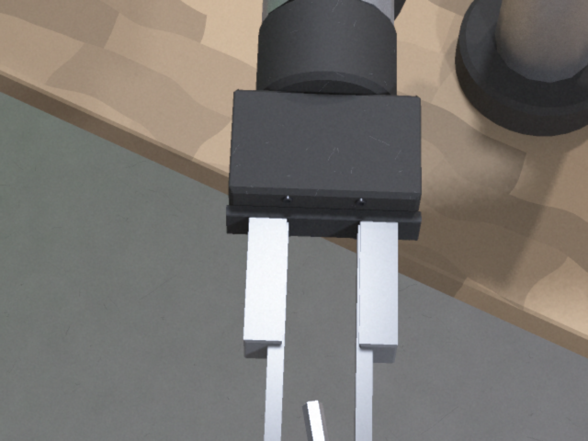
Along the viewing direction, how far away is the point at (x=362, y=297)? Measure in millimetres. 743 mm
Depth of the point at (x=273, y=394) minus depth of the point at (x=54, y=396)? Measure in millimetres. -950 mm
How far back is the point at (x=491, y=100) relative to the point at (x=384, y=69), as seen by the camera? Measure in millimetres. 298 mm
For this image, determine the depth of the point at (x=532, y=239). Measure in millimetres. 1070 mm
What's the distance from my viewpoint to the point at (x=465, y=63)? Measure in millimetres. 1093 mm
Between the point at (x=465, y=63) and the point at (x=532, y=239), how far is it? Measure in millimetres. 126 mm
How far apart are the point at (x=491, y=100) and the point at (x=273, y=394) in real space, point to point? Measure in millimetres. 418 mm
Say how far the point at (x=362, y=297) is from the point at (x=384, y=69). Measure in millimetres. 117 mm
